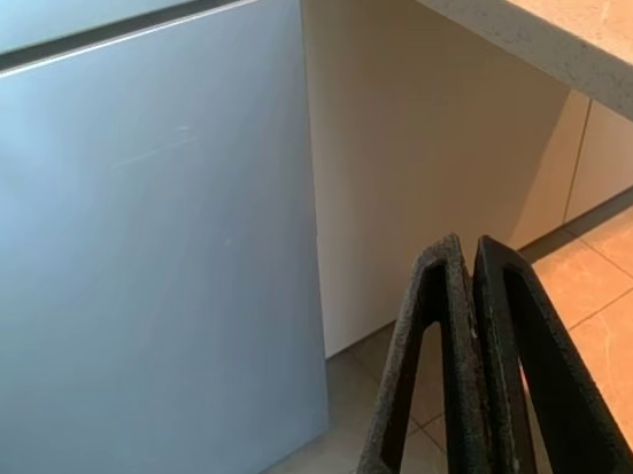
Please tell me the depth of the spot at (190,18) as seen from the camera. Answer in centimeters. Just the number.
71.5
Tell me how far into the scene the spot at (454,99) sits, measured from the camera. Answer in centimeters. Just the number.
108.8
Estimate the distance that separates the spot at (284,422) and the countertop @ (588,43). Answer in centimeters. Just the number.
78.6
